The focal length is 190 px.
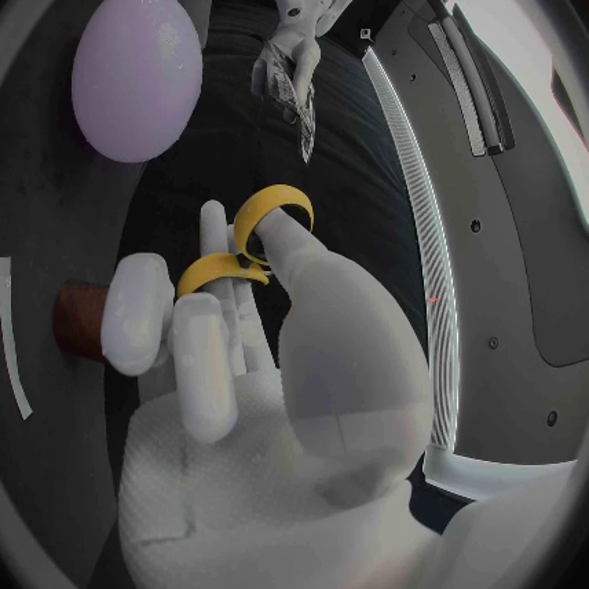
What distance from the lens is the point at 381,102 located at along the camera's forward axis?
150.6cm

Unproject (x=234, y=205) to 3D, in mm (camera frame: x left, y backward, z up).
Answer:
(242, -697, 290)

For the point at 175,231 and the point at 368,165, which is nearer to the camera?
the point at 175,231

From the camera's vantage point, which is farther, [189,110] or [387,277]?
[387,277]

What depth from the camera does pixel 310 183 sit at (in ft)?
2.961

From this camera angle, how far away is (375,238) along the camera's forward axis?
1081 mm

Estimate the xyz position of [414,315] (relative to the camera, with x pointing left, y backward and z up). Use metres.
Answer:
(-0.859, -1.176, -0.129)

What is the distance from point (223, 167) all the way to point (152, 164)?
0.318m

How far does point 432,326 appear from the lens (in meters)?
1.159

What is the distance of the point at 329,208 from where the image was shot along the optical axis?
0.938 metres

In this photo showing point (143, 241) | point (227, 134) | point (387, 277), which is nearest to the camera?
point (143, 241)

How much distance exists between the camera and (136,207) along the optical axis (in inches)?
20.25

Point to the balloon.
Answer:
(136, 69)

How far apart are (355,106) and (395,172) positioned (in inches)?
23.93

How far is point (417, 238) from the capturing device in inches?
51.15

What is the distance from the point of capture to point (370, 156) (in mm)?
1232

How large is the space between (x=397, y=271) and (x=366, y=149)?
2.612 ft

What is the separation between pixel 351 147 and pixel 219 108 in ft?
2.961
